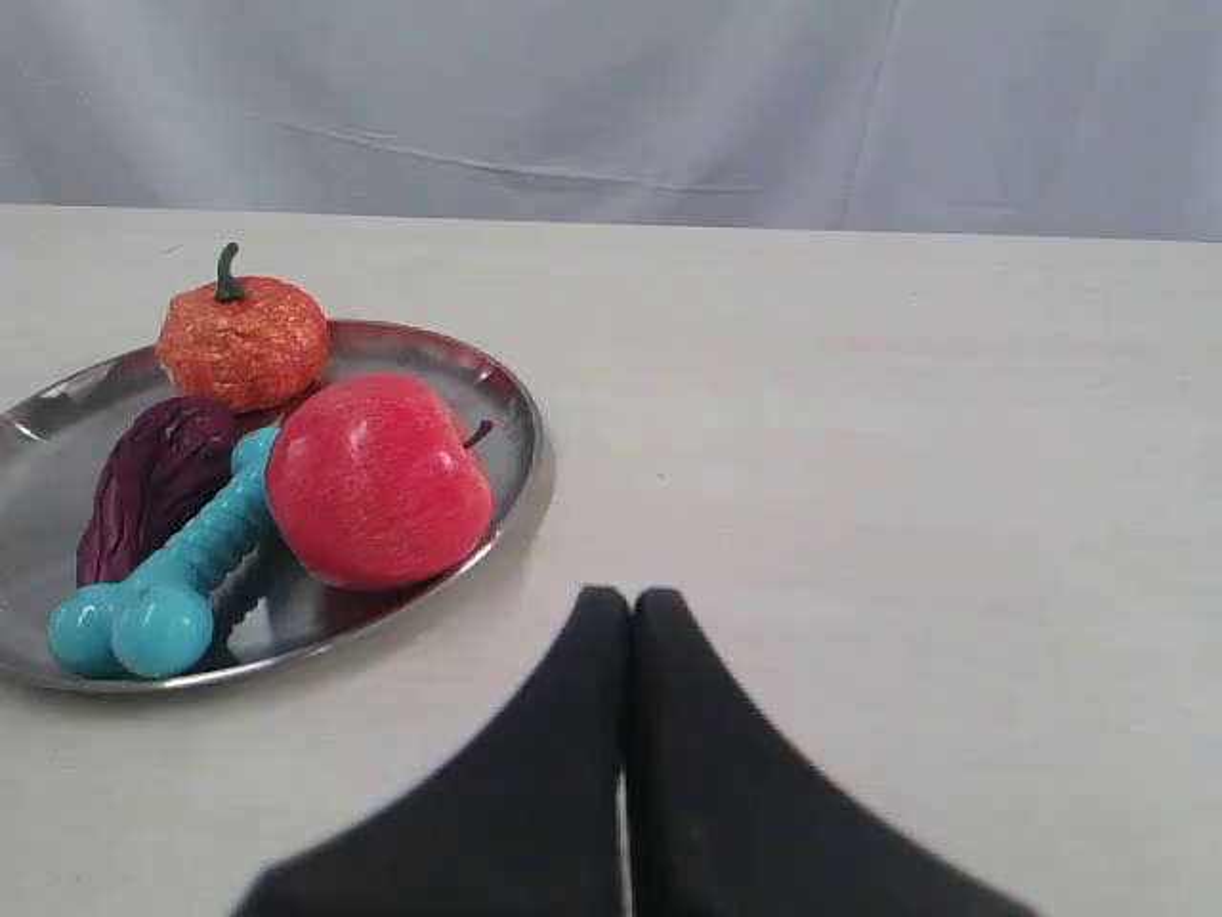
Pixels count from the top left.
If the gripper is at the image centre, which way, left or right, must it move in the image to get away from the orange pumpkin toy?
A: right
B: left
A: right
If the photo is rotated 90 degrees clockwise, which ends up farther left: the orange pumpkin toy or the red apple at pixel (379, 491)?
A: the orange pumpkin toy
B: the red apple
B: the red apple
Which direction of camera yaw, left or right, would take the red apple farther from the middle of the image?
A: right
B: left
A: right
